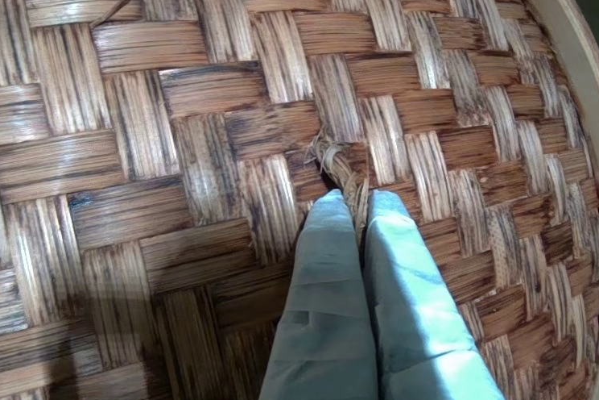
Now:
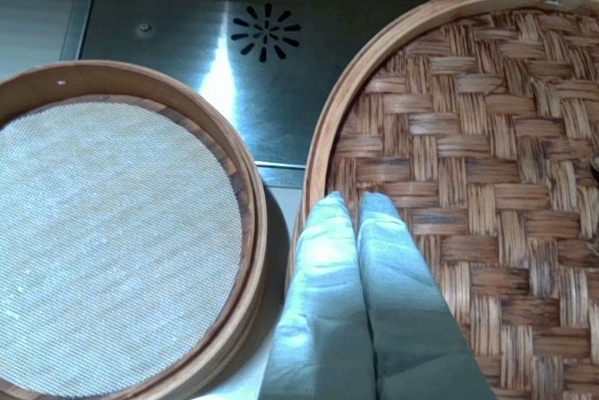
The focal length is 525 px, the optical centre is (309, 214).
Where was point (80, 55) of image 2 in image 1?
hidden
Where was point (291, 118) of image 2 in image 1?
hidden
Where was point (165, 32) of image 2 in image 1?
hidden
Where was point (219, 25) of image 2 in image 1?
hidden
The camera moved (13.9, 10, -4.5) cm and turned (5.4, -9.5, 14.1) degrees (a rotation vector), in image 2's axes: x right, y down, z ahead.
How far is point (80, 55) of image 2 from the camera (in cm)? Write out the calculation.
In image 1: hidden, so can't triangulate
Depth ≈ 53.7 cm
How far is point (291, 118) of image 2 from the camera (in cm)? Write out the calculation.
In image 1: hidden, so can't triangulate
Depth ≈ 53.6 cm
